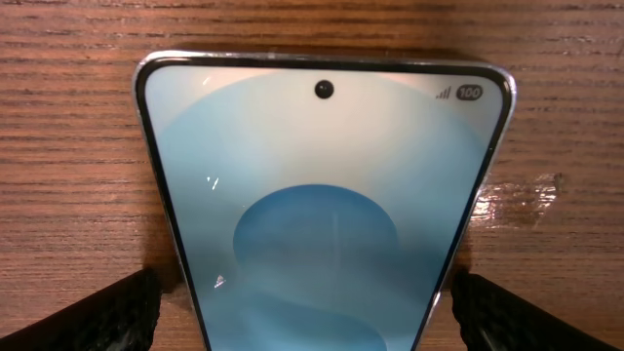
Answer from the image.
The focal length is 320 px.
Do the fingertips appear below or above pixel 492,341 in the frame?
above
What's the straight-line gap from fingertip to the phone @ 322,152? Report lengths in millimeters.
roughly 48 millimeters
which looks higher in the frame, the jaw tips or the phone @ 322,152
the phone @ 322,152
